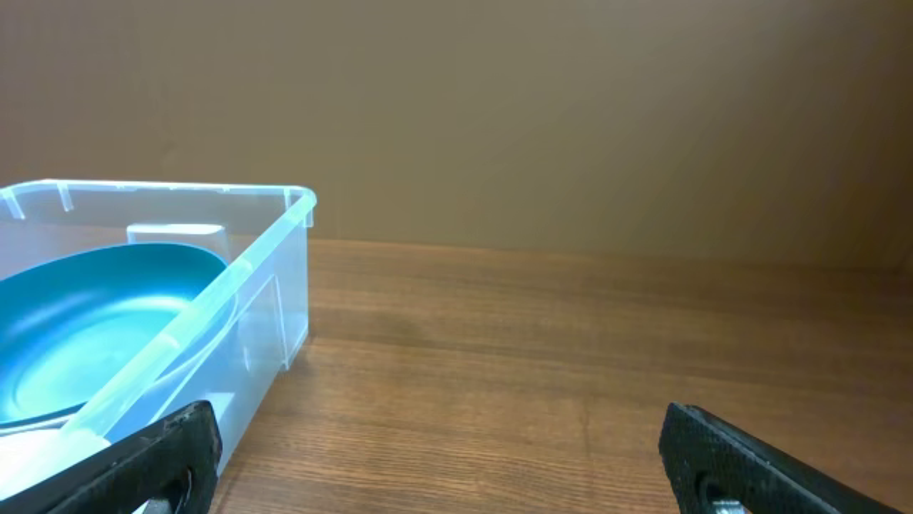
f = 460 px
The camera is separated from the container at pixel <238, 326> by 285 mm.
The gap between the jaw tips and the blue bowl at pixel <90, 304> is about 437 mm.
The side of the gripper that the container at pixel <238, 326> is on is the left.
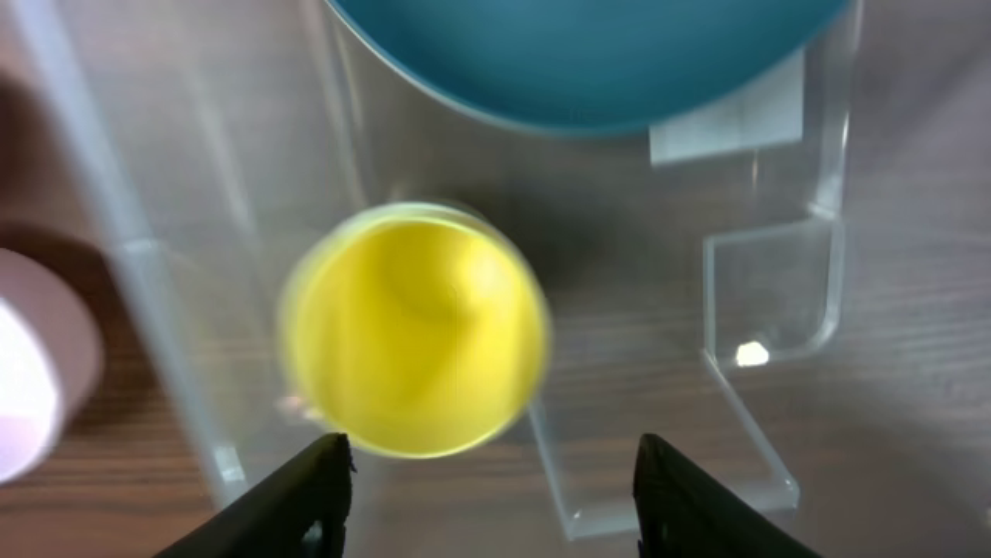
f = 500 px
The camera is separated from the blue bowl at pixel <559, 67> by 207 mm.
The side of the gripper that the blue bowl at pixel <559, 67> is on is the right.
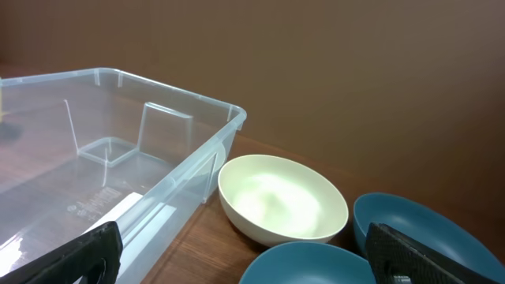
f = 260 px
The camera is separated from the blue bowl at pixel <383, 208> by 443 mm.
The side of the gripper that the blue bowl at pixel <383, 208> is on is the right.
